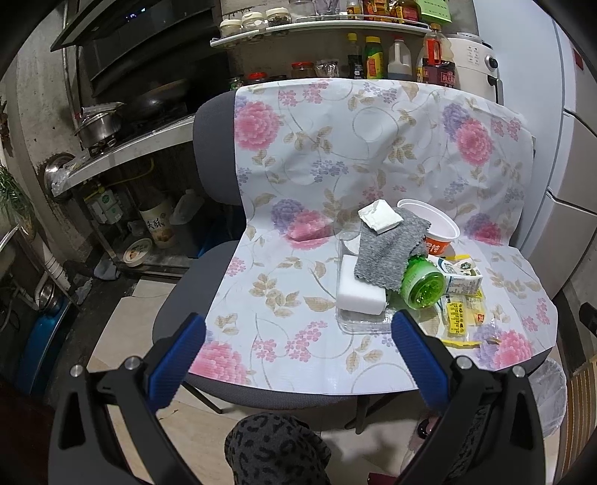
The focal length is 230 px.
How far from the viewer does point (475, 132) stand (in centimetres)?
34.9

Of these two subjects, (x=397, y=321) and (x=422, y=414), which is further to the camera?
(x=422, y=414)

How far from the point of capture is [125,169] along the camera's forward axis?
1041 millimetres

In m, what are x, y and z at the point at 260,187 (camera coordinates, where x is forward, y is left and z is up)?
(0.487, 0.081, 0.142)

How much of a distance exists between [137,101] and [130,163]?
0.602 metres

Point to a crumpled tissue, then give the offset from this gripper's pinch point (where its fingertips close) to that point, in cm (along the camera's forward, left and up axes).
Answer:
(380, 216), offset (23.6, -13.9, 9.4)

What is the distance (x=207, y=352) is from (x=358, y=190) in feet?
1.377

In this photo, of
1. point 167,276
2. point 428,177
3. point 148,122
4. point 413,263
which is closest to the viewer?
point 413,263

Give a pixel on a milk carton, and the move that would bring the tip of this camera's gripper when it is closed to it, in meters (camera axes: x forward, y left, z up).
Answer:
[460,278], offset (0.172, -0.265, -0.008)

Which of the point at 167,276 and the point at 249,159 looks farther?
the point at 167,276

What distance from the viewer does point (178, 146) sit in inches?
36.39

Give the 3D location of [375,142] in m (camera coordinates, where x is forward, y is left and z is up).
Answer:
(0.396, -0.153, 0.214)

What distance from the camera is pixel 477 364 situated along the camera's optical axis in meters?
0.240

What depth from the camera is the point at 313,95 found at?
0.385m

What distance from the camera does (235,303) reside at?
40.0 cm

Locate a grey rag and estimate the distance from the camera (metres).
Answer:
(388, 246), 0.332 metres

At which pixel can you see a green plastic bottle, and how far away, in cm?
(423, 285), 27.4 cm

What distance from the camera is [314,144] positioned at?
0.422 m

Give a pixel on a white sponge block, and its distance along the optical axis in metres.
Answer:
(360, 289), 0.315 metres

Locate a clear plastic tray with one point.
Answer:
(363,320)

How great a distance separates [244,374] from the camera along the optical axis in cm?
29.5

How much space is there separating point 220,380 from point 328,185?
0.410m

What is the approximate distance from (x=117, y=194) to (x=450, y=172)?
65.37 inches
